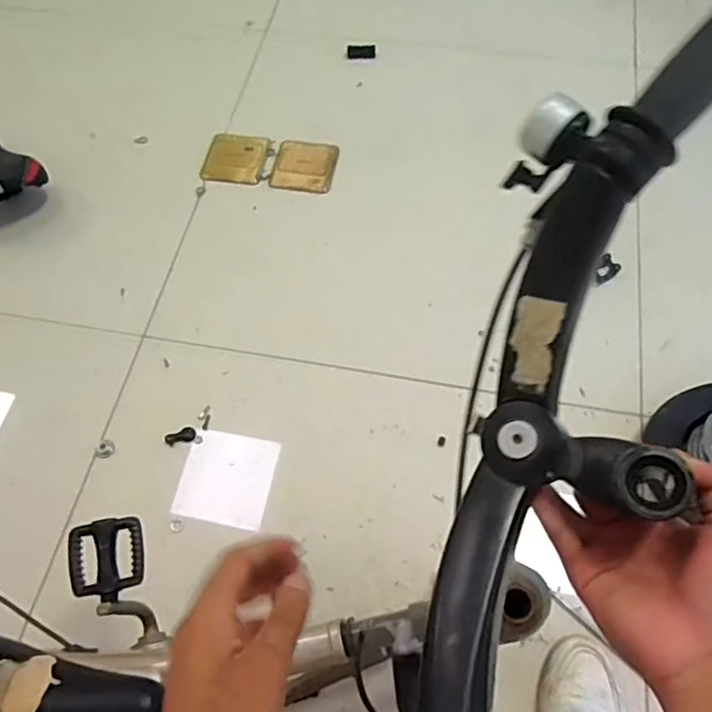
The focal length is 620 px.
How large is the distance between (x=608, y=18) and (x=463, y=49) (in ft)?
1.01

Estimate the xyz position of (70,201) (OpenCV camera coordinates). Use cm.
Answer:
(-54.5, -29.6, 119.2)

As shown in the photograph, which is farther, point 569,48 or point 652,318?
point 569,48

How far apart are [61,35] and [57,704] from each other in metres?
1.48

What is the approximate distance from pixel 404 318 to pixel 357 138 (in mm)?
420

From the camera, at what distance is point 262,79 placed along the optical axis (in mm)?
1326

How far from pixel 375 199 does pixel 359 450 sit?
48.2cm

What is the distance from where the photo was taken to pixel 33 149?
1.25m

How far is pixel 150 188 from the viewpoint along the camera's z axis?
1.20 m

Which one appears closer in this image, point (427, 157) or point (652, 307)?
point (652, 307)

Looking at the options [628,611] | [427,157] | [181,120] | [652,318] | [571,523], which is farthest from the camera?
[181,120]

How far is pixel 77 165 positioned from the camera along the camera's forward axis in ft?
4.04

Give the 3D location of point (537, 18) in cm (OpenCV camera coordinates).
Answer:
(38.8, -72.1, 133.1)

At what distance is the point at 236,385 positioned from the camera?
99.4 cm

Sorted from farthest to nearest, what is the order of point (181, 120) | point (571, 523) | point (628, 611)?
point (181, 120) → point (571, 523) → point (628, 611)

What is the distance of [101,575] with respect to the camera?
63.7cm

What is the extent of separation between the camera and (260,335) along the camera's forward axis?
1.04 metres

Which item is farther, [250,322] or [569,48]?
[569,48]

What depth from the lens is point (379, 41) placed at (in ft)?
4.39

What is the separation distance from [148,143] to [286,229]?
1.219 feet

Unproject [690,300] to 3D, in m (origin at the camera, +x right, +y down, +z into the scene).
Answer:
(0.537, -0.090, 1.001)

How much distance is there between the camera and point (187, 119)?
128.3cm

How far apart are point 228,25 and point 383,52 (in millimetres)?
377
